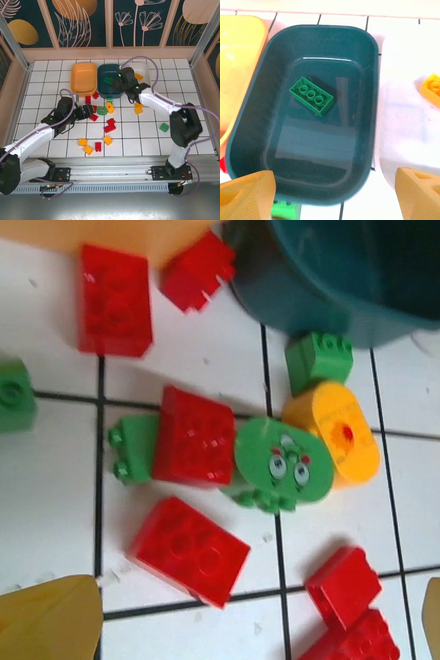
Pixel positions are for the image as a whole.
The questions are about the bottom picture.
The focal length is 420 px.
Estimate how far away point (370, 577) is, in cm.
25.1
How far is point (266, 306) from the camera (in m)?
0.247
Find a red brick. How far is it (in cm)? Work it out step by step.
Position in the image: (190, 551)
Edges: (143, 523), (238, 578)
Size in the image = sqrt((238 - 143)**2 + (578 - 523)**2) = 110 px
Real size ~ 5.1 cm
Distance = focal length * real size / size in the image = 420 * 5.1 / 110 = 19.5 cm
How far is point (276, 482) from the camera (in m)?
0.210
